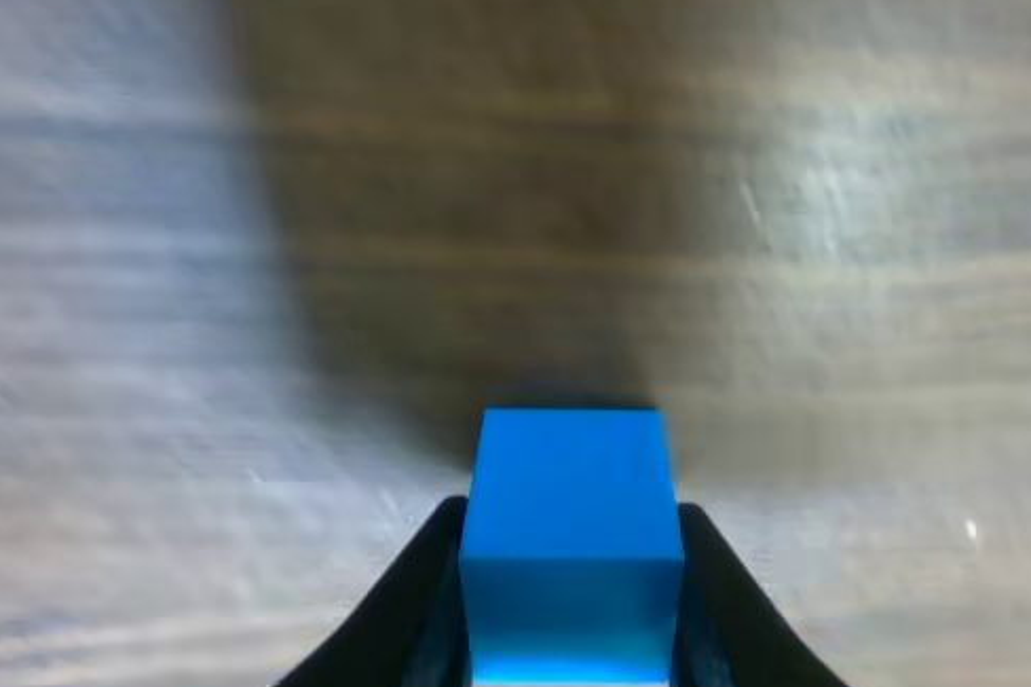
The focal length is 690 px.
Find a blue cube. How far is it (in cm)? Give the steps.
Location: (573, 540)
Edges: (461, 545), (681, 545)
Size in the image = 681 - 461 = 220 px
Physical size ≈ 2.5 cm
Distance = focal length · physical size / size in the image = 690 · 2.5 / 220 = 7.8 cm
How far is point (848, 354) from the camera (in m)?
0.10
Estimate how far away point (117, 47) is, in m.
0.07
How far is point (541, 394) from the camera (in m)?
0.10
